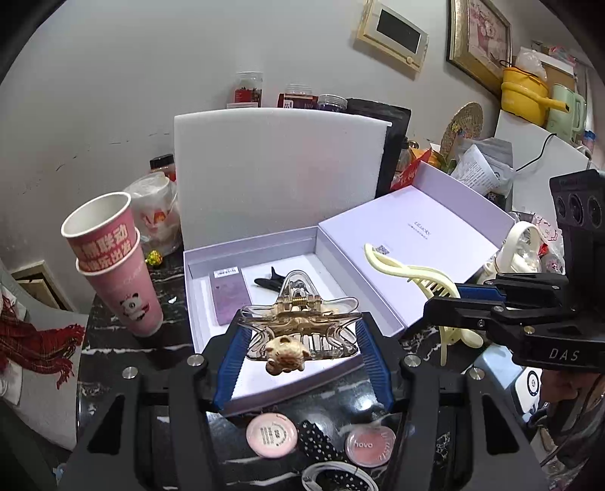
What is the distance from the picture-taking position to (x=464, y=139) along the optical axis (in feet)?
1.492

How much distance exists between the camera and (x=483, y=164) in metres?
0.377

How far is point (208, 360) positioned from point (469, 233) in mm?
391

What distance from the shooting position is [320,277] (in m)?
0.366

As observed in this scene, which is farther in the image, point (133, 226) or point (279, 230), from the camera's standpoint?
point (279, 230)

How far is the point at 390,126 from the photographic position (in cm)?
34.2

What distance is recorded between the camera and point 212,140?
293 millimetres

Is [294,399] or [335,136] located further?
[335,136]

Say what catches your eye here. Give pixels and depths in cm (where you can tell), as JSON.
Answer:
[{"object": "dotted black band", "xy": [317, 445]}, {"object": "open white box", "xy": [252, 379], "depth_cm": 23.0}, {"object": "box lid", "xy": [412, 233], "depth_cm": 32.7}, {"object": "white foam sheet", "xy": [275, 169], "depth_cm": 33.6}]

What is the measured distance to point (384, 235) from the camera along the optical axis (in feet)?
1.100

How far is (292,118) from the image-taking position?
297 millimetres

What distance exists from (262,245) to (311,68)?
0.440 m

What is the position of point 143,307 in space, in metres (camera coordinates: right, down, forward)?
(-0.186, 0.061, 0.221)

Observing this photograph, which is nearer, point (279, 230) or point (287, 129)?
point (287, 129)

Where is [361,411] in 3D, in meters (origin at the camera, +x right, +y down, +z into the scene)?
(0.067, 0.174, 0.210)

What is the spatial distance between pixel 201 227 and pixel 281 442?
1.067ft

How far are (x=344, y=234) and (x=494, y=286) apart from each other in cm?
24.8

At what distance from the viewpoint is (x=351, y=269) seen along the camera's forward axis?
317 millimetres
